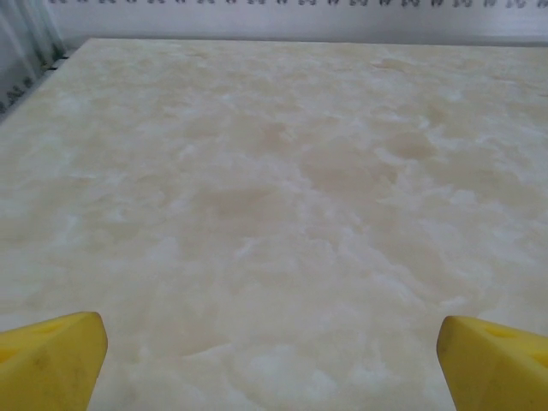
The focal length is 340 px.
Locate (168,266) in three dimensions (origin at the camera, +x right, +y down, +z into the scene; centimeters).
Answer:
(-5.8, 3.4, 19.6)

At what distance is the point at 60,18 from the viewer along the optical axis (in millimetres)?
415

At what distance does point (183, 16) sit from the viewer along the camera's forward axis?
411 mm

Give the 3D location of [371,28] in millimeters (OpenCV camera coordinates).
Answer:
(127, -221, 411)

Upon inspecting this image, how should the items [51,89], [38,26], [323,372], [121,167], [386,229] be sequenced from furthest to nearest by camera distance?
1. [38,26]
2. [51,89]
3. [121,167]
4. [386,229]
5. [323,372]

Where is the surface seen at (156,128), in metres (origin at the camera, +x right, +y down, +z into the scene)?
(-0.096, -0.068, 0.289)

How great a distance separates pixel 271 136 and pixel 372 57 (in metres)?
0.188

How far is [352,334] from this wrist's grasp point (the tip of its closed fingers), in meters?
0.090

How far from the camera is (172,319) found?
174 mm

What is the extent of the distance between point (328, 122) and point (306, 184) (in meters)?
0.081

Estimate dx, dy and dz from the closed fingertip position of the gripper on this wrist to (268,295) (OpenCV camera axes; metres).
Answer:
(-0.001, 0.013, 0.089)

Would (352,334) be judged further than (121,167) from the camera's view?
No

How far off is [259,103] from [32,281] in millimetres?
227

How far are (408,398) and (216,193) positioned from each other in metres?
0.162

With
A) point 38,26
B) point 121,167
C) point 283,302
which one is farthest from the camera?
point 38,26

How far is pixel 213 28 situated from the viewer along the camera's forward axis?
16.46 inches

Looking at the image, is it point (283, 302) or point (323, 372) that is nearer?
point (323, 372)

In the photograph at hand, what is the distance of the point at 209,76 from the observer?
35.1 centimetres

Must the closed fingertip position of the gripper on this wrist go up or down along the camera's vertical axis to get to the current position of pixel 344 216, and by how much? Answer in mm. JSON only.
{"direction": "up", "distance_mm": 29}

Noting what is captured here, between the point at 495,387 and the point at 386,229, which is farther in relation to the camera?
the point at 386,229

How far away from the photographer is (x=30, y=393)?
6.7 cm

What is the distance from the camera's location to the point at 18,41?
396 millimetres

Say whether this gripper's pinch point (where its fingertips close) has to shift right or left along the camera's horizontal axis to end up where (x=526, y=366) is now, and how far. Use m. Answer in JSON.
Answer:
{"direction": "right", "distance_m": 0.049}

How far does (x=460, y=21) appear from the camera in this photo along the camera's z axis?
0.399m

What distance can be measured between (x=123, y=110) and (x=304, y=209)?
0.663 feet

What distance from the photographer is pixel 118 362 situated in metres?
0.159

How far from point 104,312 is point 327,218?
0.140 m
